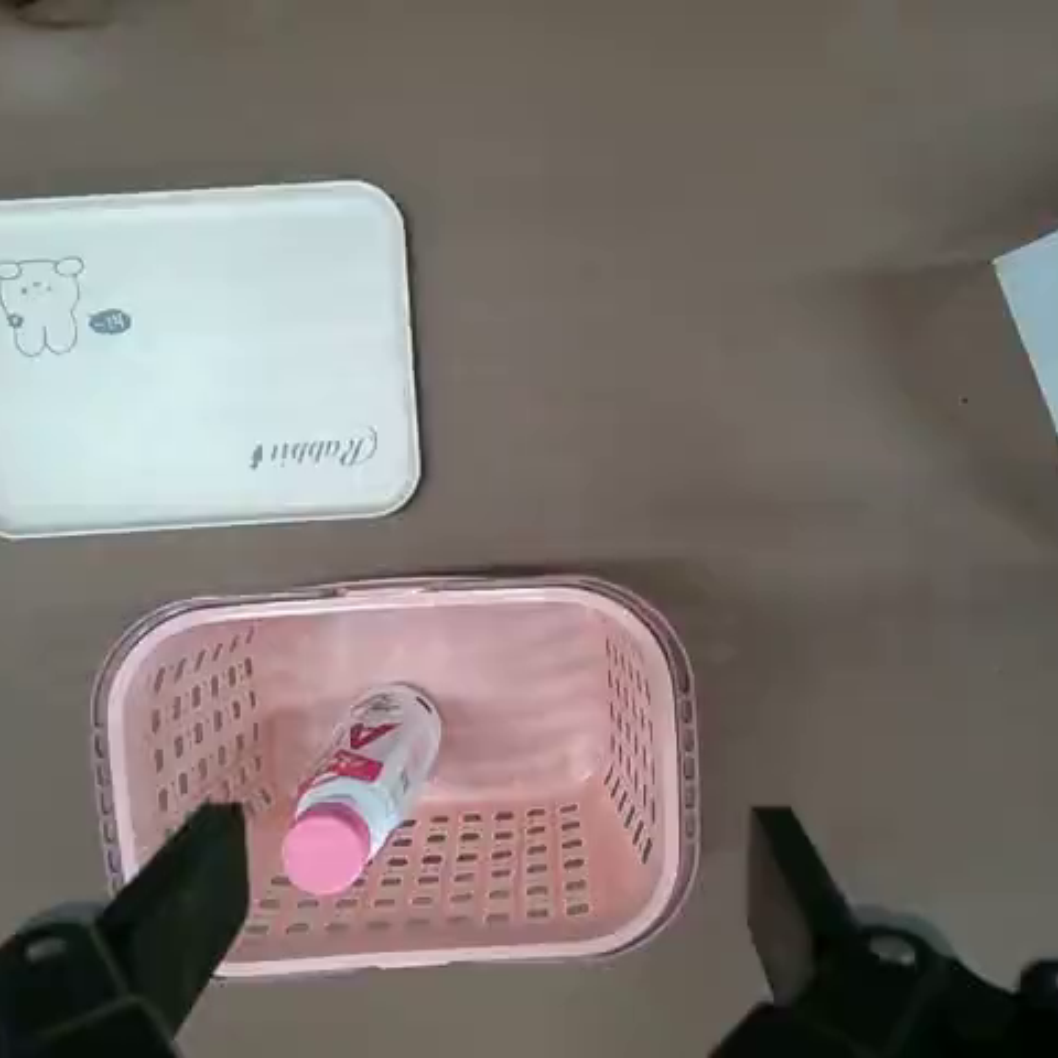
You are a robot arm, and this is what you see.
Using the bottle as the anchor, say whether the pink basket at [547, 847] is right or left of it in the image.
Right

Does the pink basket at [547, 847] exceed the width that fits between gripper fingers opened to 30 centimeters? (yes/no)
No

